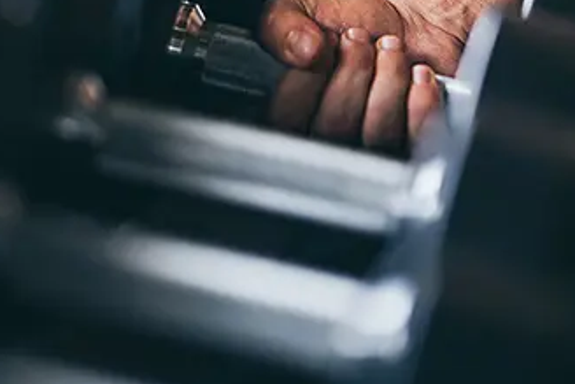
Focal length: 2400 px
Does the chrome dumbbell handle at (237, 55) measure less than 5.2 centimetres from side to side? yes
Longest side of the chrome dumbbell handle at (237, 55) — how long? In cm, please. 13.0 centimetres
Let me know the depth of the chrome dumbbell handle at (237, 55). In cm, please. 106.6 centimetres
